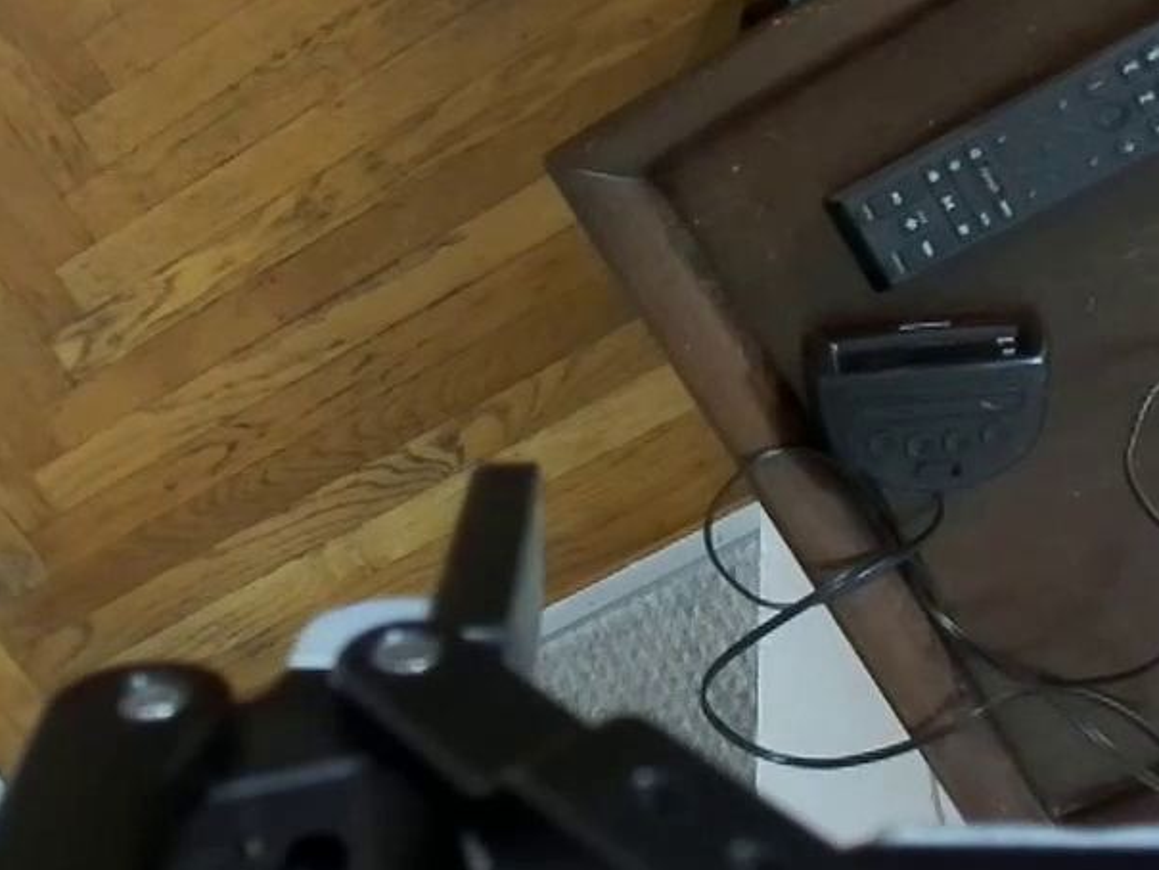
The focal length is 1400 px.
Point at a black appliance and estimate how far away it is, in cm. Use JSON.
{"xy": [935, 405], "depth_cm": 56.4}
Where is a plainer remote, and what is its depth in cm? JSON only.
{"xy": [1062, 133], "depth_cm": 53.9}
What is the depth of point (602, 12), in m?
1.218
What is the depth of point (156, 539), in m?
1.449
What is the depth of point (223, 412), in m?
1.391
